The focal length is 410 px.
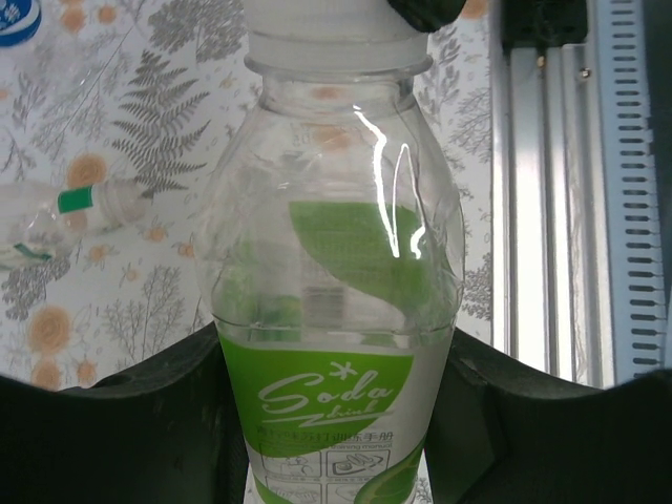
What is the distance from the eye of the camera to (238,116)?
38.2 cm

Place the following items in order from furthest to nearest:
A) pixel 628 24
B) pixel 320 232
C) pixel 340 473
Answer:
pixel 628 24 > pixel 340 473 > pixel 320 232

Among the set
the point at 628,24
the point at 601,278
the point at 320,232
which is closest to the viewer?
the point at 320,232

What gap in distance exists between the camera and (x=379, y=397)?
0.278 feet

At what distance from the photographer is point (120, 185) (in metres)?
0.345

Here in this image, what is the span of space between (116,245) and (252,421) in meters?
0.331

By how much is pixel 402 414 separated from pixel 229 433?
42 millimetres

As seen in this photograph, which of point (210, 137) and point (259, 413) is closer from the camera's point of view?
point (259, 413)

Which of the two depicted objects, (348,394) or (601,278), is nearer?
(348,394)

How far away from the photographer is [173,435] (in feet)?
0.230

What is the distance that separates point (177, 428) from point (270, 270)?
32 millimetres

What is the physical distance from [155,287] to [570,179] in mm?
364

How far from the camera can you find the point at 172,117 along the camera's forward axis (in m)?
0.390

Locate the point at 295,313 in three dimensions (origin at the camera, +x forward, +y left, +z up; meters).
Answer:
(0.077, 0.007, -0.011)

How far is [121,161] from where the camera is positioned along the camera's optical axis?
0.387 metres

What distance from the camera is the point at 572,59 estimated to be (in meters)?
0.356

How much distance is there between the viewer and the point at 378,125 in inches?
2.81

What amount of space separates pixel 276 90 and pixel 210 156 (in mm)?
328

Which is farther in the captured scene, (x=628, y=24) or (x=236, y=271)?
(x=628, y=24)

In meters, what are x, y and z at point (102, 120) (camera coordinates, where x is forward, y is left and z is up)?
(0.399, 0.225, 0.130)

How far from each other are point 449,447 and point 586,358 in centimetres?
27.9

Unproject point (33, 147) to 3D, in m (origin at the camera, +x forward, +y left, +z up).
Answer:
(0.402, 0.295, 0.104)

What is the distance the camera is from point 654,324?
30.9 centimetres
